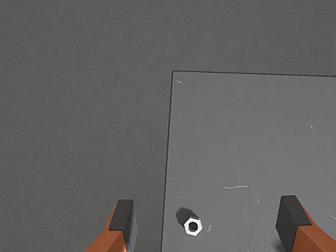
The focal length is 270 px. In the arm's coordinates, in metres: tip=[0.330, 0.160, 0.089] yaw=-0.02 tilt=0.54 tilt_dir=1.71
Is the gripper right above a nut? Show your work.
Nut: pixel (190, 230)
Going straight down, the gripper lands at: (210, 188)
Offset right in the image ~ -0.020 m
Offset up in the image ~ -0.042 m
Image right, in the arm's axes = (cos(yaw), sin(yaw)) = (cos(-0.02), sin(-0.02)) = (1.000, -0.020)
Image up, in the arm's axes = (-sin(yaw), cos(yaw)) = (0.020, 1.000)
Move = offset right * image right + offset up * image up = -0.020 * (1.000, -0.020) + (-0.042) * (0.020, 1.000) = (-0.021, -0.042) m
Target = tip + move = (0.330, 0.160) + (-0.021, -0.042) = (0.309, 0.118) m
Distance to move = sqrt((-0.021)**2 + (-0.042)**2) = 0.047 m
Lined up (within 0.02 m)? 0.047 >= 0.02, so no
